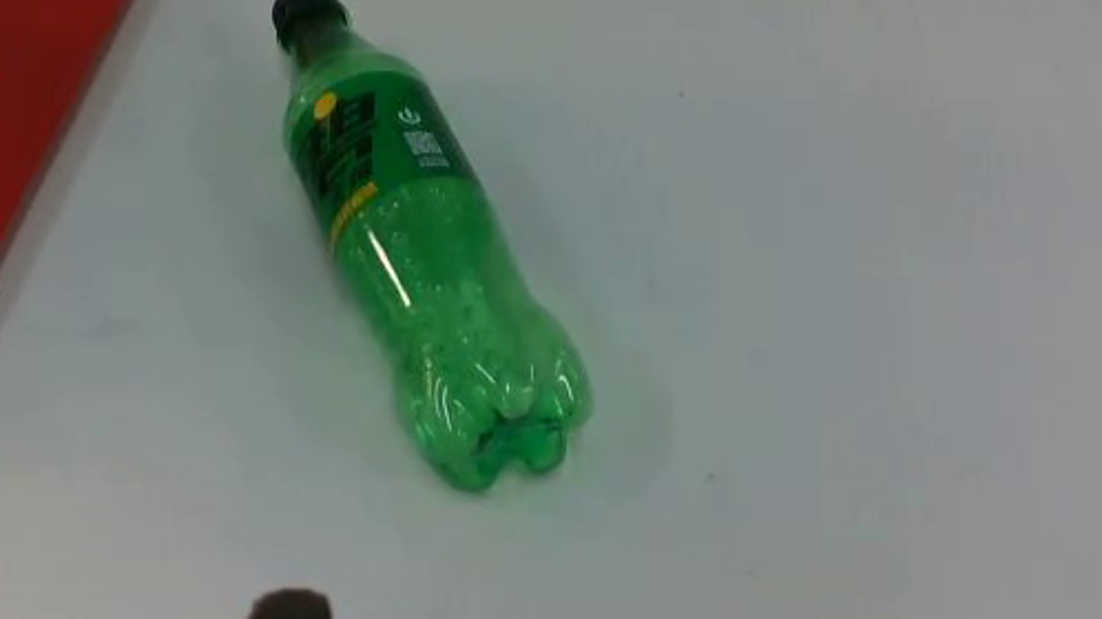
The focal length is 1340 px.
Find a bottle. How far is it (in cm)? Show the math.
Location: (490, 374)
Edge pixels: (343, 273), (483, 194)
Size in pixels = sqrt((483 - 343)**2 + (273 - 194)**2) = 161 px
True size ~ 5.7 cm
Distance = focal length * true size / size in pixels = 1340 * 5.7 / 161 = 47.4 cm
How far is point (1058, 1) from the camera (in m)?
0.625
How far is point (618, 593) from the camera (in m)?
0.430
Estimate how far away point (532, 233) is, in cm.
53.3
